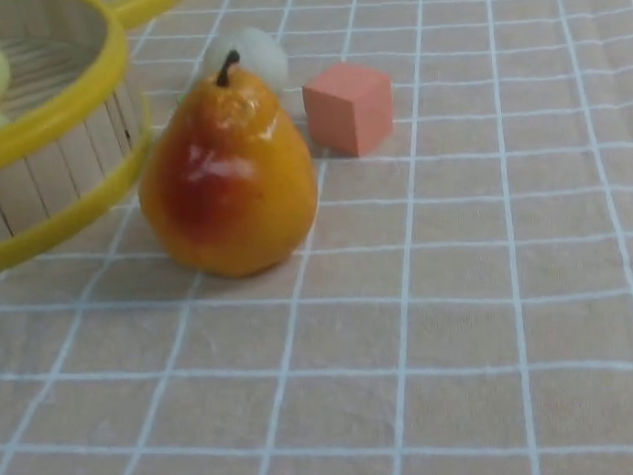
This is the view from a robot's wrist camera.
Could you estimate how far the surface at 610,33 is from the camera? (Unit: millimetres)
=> Its depth is about 532 mm.
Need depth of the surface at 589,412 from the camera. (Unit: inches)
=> It's 11.8 in away.
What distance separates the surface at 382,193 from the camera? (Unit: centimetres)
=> About 42.7 cm from the camera.
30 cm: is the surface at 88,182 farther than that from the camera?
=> Yes
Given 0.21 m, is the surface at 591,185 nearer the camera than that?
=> No
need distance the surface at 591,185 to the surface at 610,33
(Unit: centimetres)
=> Roughly 16.8 cm.
